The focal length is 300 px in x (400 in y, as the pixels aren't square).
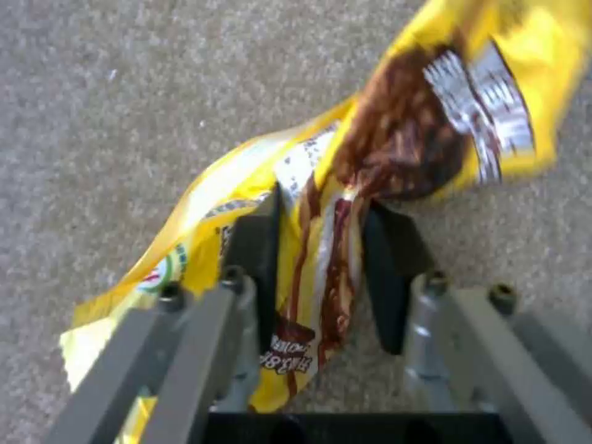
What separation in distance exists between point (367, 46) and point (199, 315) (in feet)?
0.409

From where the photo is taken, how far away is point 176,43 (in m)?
0.152

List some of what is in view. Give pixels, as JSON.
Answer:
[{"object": "yellow-brown wrapper", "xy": [395, 135]}]

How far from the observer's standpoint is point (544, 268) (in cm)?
11.7

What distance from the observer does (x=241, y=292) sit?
78 millimetres

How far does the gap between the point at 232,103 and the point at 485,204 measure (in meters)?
0.116

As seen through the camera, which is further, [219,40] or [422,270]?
[219,40]

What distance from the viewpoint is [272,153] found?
0.383 feet

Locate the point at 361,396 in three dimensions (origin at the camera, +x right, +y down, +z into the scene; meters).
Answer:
(0.024, 0.048, 0.109)

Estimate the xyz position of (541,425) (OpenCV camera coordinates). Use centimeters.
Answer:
(3.9, 2.4, 4.7)

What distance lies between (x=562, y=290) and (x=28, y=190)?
0.228 metres

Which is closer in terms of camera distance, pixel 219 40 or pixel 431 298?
pixel 431 298

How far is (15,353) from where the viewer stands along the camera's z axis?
4.70 inches

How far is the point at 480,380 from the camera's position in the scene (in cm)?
6.0

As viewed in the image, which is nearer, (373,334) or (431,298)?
(431,298)

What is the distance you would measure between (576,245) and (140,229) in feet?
0.589

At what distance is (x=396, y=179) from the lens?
0.108m

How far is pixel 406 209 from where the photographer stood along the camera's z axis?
0.124 metres
